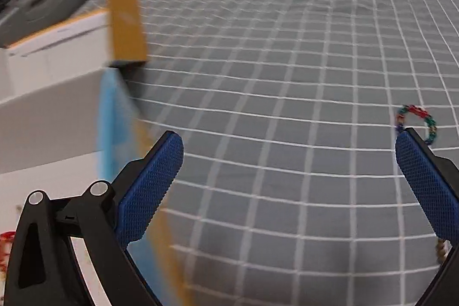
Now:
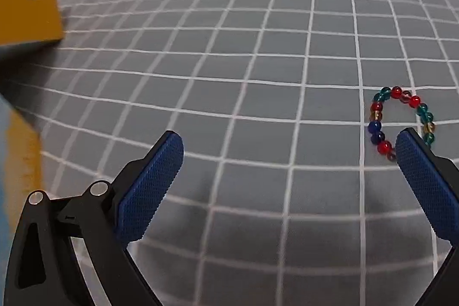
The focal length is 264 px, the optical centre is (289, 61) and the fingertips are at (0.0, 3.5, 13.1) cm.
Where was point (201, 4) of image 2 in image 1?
[274, 46]
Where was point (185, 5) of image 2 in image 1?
[260, 46]
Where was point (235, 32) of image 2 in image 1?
[304, 69]
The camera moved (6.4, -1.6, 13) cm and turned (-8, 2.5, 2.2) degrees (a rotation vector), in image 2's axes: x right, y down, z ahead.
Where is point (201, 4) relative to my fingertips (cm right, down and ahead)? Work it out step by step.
In image 1: (274, 46)
Lens distortion: too large to triangulate
Estimated depth: about 32.4 cm
Right of the camera: about -11.3 cm
Down from the camera: about -7.5 cm
From the fingertips = (right, down, depth) - fingertips = (-11.3, -7.5, 32.4) - (0.0, 3.5, 13.1) = (-11.3, -11.0, 19.3) cm
If I closed now, would that point be between the fingertips? no
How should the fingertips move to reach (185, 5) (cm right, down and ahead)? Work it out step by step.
In image 1: (260, 46)
Lens distortion: too large to triangulate
Estimated depth: about 32.4 cm
Right of the camera: about -13.6 cm
Down from the camera: about -7.5 cm
From the fingertips = (right, down, depth) - fingertips = (-13.6, -7.5, 32.4) - (0.0, 3.5, 13.1) = (-13.6, -11.0, 19.3) cm
If I closed now, would that point be between the fingertips? no
